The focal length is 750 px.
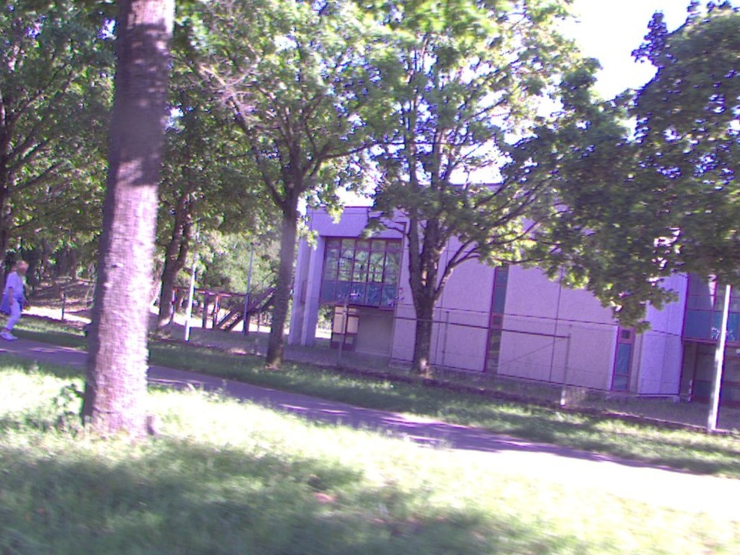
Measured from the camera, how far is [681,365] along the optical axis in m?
30.8

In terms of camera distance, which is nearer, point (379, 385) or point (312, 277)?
point (379, 385)

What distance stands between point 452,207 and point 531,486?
10.9 meters

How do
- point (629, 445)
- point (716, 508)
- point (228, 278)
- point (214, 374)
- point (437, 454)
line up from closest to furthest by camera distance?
1. point (716, 508)
2. point (437, 454)
3. point (629, 445)
4. point (214, 374)
5. point (228, 278)

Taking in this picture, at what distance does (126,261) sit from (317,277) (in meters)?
38.0

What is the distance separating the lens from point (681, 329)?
3039 cm

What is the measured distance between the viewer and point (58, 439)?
647 centimetres

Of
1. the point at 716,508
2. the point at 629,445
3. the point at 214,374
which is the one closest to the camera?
the point at 716,508

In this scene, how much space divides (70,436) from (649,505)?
494cm

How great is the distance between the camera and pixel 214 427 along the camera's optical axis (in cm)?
785

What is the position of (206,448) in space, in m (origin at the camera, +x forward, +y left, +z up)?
(6.69, 1.41, -1.45)

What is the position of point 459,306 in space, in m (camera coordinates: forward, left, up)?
(32.01, -3.90, -1.18)

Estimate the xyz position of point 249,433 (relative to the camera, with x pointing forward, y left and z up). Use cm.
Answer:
(775, 121, -154)

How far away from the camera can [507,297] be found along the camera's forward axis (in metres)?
30.5

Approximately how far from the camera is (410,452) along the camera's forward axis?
7415 millimetres

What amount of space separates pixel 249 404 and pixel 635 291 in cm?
1028

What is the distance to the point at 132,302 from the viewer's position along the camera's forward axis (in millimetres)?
6710

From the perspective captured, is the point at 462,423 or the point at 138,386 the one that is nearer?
the point at 138,386

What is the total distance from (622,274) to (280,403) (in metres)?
5.53

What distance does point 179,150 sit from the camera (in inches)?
890

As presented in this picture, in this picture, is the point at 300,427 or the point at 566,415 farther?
the point at 566,415

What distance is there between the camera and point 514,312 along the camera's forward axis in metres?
30.2

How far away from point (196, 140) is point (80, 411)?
1528 cm
